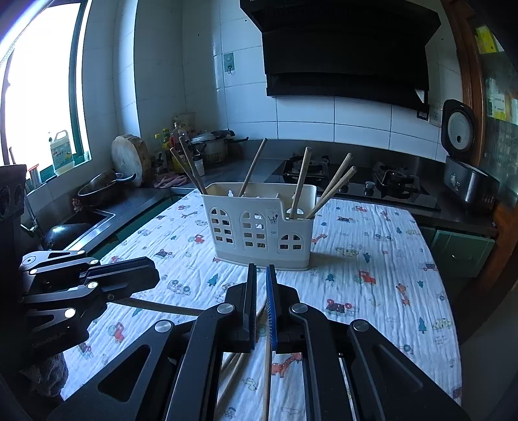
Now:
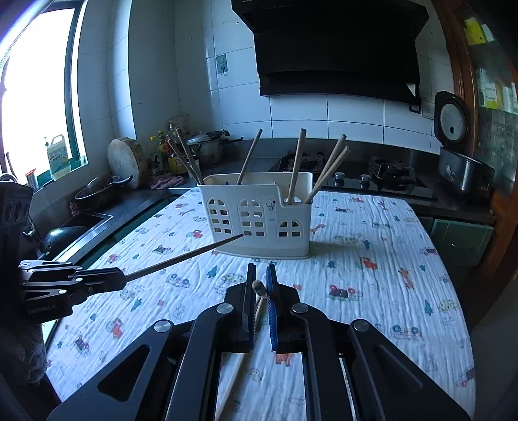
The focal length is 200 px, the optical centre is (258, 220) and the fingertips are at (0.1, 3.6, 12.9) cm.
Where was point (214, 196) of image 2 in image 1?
[216, 206]
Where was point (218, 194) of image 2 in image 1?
[220, 204]
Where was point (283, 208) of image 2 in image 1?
[285, 222]
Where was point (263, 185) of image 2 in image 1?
[265, 199]
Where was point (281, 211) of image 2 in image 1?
[283, 225]
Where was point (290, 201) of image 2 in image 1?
[292, 215]
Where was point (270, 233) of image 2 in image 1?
[271, 245]
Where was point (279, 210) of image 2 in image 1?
[281, 223]
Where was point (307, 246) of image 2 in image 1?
[308, 259]
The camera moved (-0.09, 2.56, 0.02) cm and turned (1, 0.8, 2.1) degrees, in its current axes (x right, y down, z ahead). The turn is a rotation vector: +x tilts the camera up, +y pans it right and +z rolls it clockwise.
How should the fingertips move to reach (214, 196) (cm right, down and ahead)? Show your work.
In image 1: (216, 206)
Lens distortion: small
Corrected for the turn = (216, 206) rotated by (-1, -0.8, -2.1) degrees = (213, 211)
Shift in y = 211 - 196 = 15 px
Pixels from centre = 211 - 220 = -9 px
Depth = (focal length × move down - pixels from centre × move ahead) / shift = (200 × 2.56 - (-9) × 0.02) / 15 = (512 - (-0.18)) / 15 = 512.18 / 15 = 34.1 cm
Right of the camera ≈ -7.7 cm
Down from the camera ≈ -4.2 cm
From the fingertips = (right, down, depth) - fingertips = (-7.7, -4.2, 34.1) - (0.1, 3.6, 12.9) = (-7.8, -7.8, 21.2) cm
Would the fingertips close on that exact spot? no
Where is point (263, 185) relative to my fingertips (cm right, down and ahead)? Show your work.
In image 1: (265, 199)
Lens distortion: small
Corrected for the turn = (265, 199) rotated by (-1, -0.8, -2.1) degrees = (261, 202)
Shift in y = 202 - 185 = 17 px
Pixels from centre = 202 - 220 = -18 px
Depth = (focal length × move down - pixels from centre × move ahead) / shift = (200 × 2.56 - (-18) × 0.02) / 17 = (512 - (-0.36)) / 17 = 512.36 / 17 = 30.1 cm
Right of the camera = (x - centre x) × depth / focal length = (263 - 258) × 30.1 / 200 = 0.8 cm
Down from the camera = (y - centre y) × depth / focal length = (185 - 220) × 30.1 / 200 = -5.3 cm
From the fingertips = (right, down, depth) - fingertips = (0.8, -5.3, 30.1) - (0.1, 3.6, 12.9) = (0.7, -8.9, 17.2) cm
Would the fingertips close on that exact spot? no
